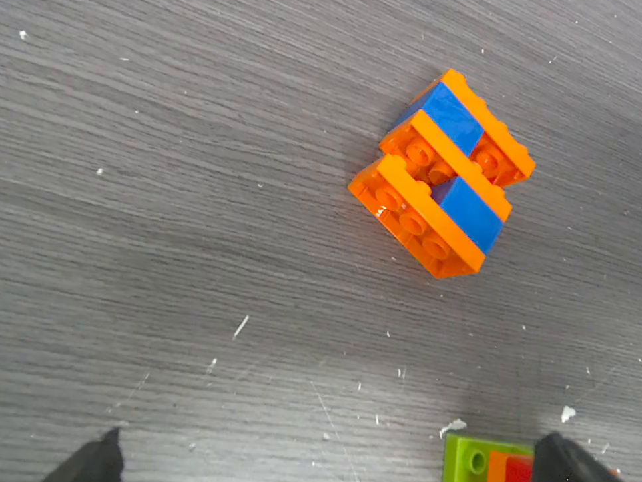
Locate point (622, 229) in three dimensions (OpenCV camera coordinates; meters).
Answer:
(0.194, -0.008, 0.290)

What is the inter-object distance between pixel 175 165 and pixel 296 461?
125 millimetres

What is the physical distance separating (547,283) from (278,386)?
0.165 m

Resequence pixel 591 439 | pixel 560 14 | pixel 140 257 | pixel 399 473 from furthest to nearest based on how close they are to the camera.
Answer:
pixel 560 14 > pixel 591 439 > pixel 399 473 > pixel 140 257

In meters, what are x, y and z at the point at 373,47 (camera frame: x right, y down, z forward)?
(0.028, -0.097, 0.234)

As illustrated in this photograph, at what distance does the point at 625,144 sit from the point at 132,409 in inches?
13.10

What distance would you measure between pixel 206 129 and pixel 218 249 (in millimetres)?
50

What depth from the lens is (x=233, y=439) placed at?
0.587 feet

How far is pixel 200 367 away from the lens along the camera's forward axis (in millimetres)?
178

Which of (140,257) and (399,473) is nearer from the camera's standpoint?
(140,257)

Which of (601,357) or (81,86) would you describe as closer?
(81,86)

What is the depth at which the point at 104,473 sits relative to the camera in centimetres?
9.3

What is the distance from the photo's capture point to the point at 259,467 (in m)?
0.182

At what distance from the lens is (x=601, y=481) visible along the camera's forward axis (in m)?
0.079

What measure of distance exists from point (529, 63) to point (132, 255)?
0.842 feet

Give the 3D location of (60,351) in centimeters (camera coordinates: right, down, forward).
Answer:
(-9.3, 3.6, 16.0)

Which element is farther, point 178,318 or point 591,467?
point 178,318

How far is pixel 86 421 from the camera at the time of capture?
160 mm

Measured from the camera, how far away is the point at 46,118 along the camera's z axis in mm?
168

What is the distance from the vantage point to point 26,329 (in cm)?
15.7

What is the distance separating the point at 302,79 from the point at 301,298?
3.89 inches

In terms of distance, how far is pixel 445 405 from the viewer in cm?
21.9

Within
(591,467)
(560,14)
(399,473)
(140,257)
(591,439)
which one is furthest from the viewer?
(560,14)
